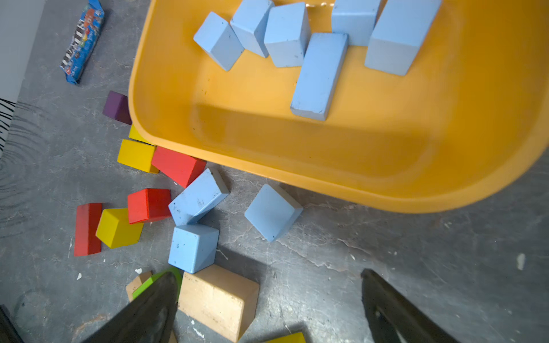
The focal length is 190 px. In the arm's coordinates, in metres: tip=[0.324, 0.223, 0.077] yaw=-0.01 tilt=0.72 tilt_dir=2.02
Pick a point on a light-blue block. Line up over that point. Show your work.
Light-blue block: at (407, 18)
Where the gripper would land: (300, 251)
Offset right in the picture ≈ 0.079 m
Offset up in the picture ≈ 0.141 m
Picture right, in the arm's axes = (cos(yaw), sin(yaw)) = (cos(-0.01), sin(-0.01)) = (1.000, -0.010)
Picture up, in the arm's axes = (-sin(yaw), cos(yaw)) = (0.010, 1.000)
Move = offset right × picture right + offset up × picture up = 0.079 × (1.000, -0.010) + 0.141 × (0.010, 1.000) = (0.080, 0.140) m
Target = tip + move = (0.324, 0.223) + (0.080, 0.140) = (0.404, 0.363) m
Distance to move = √(0.080² + 0.140²) = 0.161 m
Lined up already (within 0.02 m)? 0.161 ≥ 0.02, so no
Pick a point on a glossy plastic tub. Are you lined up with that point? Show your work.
Glossy plastic tub: at (424, 141)
Where the gripper would land: (300, 251)
Offset right in the picture ≈ 0.090 m
Offset up in the picture ≈ 0.076 m
Picture right, in the arm's axes = (cos(yaw), sin(yaw)) = (cos(-0.01), sin(-0.01)) = (1.000, -0.010)
Picture up, in the arm's axes = (-sin(yaw), cos(yaw)) = (0.010, 1.000)
Move = offset right × picture right + offset up × picture up = 0.090 × (1.000, -0.010) + 0.076 × (0.010, 1.000) = (0.091, 0.075) m
Target = tip + move = (0.324, 0.223) + (0.091, 0.075) = (0.415, 0.298) m
Distance to move = √(0.091² + 0.075²) = 0.118 m
Lined up (within 0.02 m)? 0.118 ≥ 0.02, so no
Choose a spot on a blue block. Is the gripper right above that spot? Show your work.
Blue block: at (273, 211)
Where the gripper would land: (300, 251)
Offset right in the picture ≈ -0.012 m
Offset up in the picture ≈ 0.030 m
Picture right, in the arm's axes = (cos(yaw), sin(yaw)) = (cos(-0.01), sin(-0.01)) = (1.000, -0.010)
Picture up, in the arm's axes = (-sin(yaw), cos(yaw)) = (0.010, 1.000)
Move = offset right × picture right + offset up × picture up = -0.012 × (1.000, -0.010) + 0.030 × (0.010, 1.000) = (-0.012, 0.030) m
Target = tip + move = (0.324, 0.223) + (-0.012, 0.030) = (0.312, 0.253) m
Distance to move = √((-0.012)² + 0.030²) = 0.032 m
Lined up (within 0.02 m)? 0.032 ≥ 0.02, so no
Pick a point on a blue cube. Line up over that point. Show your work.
Blue cube: at (288, 27)
Where the gripper would land: (300, 251)
Offset right in the picture ≈ 0.003 m
Offset up in the picture ≈ 0.159 m
Picture right, in the arm's axes = (cos(yaw), sin(yaw)) = (cos(-0.01), sin(-0.01)) = (1.000, -0.010)
Picture up, in the arm's axes = (-sin(yaw), cos(yaw)) = (0.010, 1.000)
Move = offset right × picture right + offset up × picture up = 0.003 × (1.000, -0.010) + 0.159 × (0.010, 1.000) = (0.005, 0.159) m
Target = tip + move = (0.324, 0.223) + (0.005, 0.159) = (0.329, 0.382) m
Distance to move = √(0.005² + 0.159²) = 0.159 m
Lined up already (within 0.02 m)? 0.159 ≥ 0.02, so no
